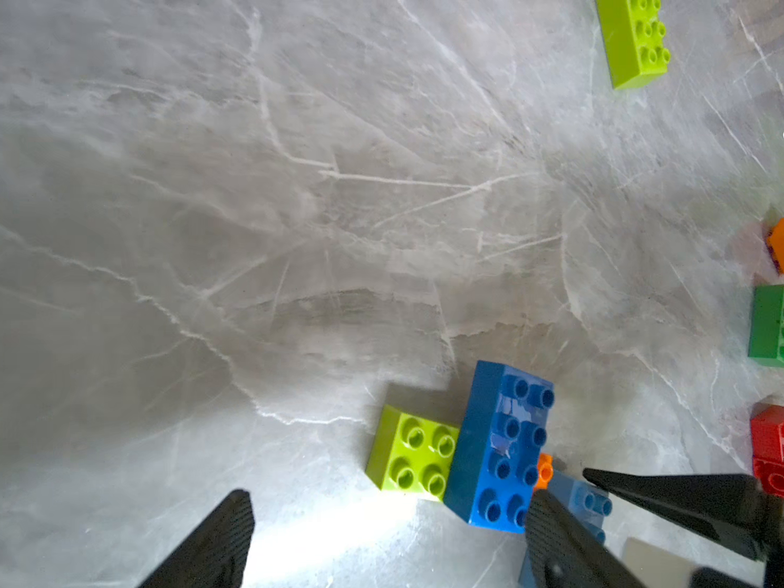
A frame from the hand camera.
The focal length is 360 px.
<question>the lime square broader than 5 centimetres</question>
<answer>No.</answer>
<question>So how far away from us is the lime square in this picture? No need to be exact. Write numbers in words.</question>
<answer>Sixteen centimetres.</answer>
